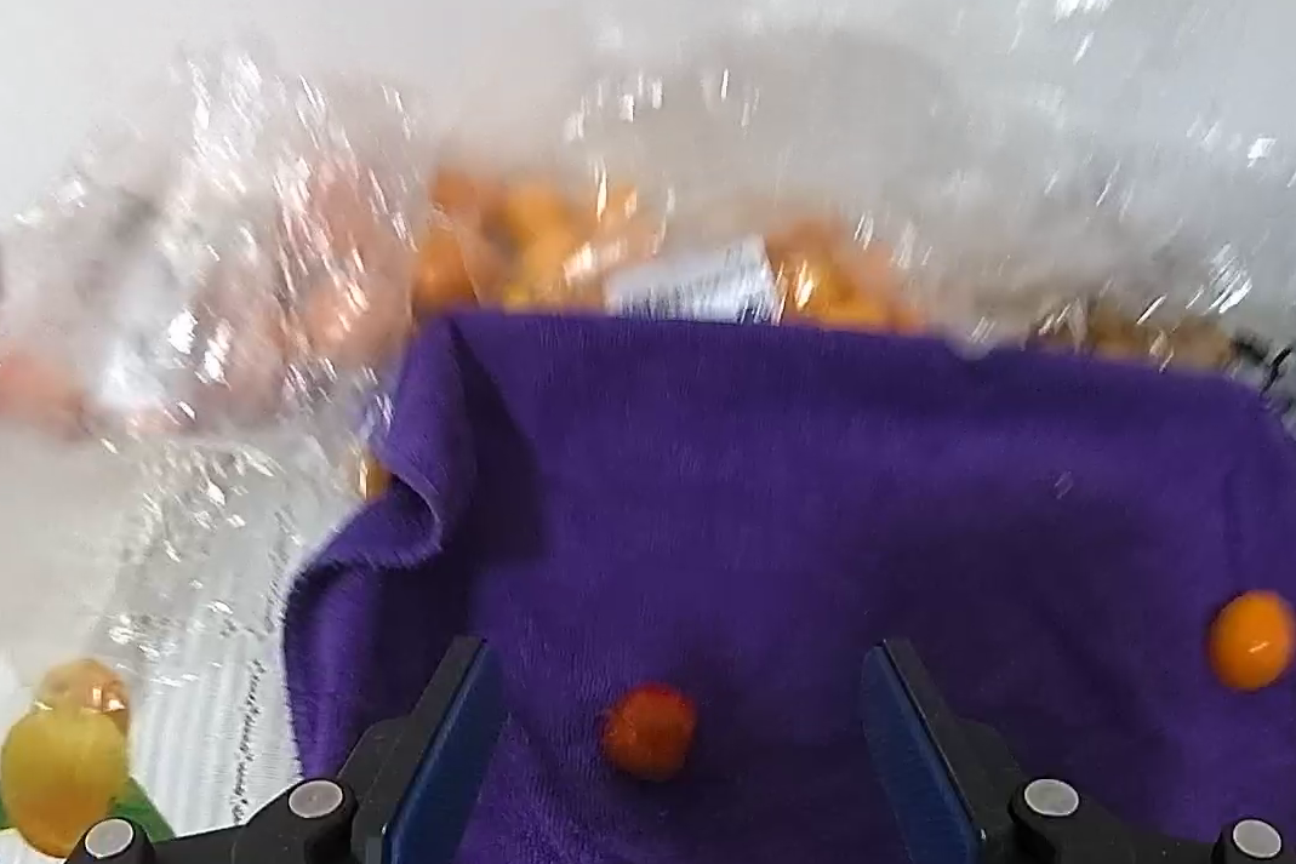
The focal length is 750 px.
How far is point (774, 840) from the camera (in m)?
0.166
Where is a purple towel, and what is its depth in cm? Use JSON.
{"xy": [816, 495], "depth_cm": 23.3}
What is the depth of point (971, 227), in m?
0.250
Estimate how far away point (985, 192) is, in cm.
25.2
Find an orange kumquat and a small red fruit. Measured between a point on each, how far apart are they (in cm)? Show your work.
Orange kumquat: at (1255, 644), depth ≈ 18.3 cm
Small red fruit: at (646, 727), depth ≈ 16.5 cm
Gap in the image plane ≈ 19.3 cm
Depth gap = 18.3 − 16.5 = 1.8 cm
Straight-line distance = √(gap in the image plane² + depth gap²) = √(19.3² + 1.8²) = 19.4 cm
